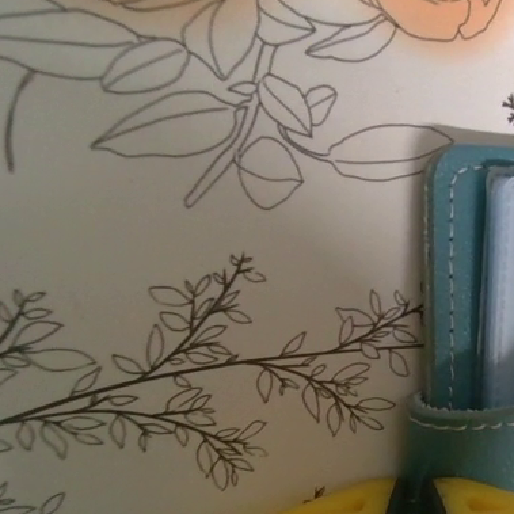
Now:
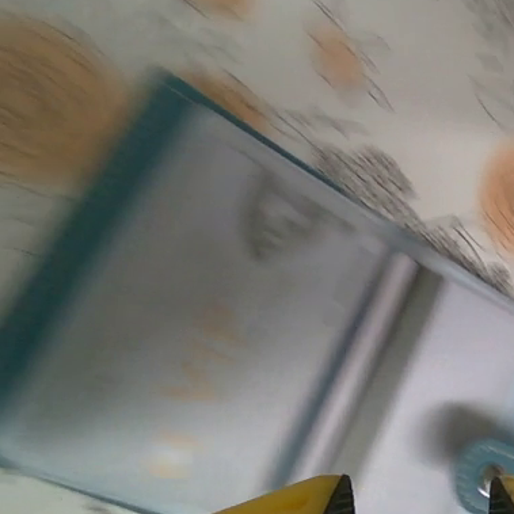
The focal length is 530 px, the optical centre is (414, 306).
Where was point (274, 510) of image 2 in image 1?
on the gripper
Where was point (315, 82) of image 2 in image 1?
out of view
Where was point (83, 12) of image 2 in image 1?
out of view
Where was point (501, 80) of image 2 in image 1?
out of view
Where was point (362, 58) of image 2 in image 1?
out of view
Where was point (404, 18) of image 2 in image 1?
out of view
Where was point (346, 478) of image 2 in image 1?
on the gripper
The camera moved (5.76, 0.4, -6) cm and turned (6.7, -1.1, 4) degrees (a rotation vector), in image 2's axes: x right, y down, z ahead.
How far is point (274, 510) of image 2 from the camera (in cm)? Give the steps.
In image 1: it moves with the camera, so can't triangulate
Depth ≈ 7.6 cm
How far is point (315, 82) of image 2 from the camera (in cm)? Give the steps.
In image 1: out of view, so can't triangulate
Depth ≈ 15.4 cm
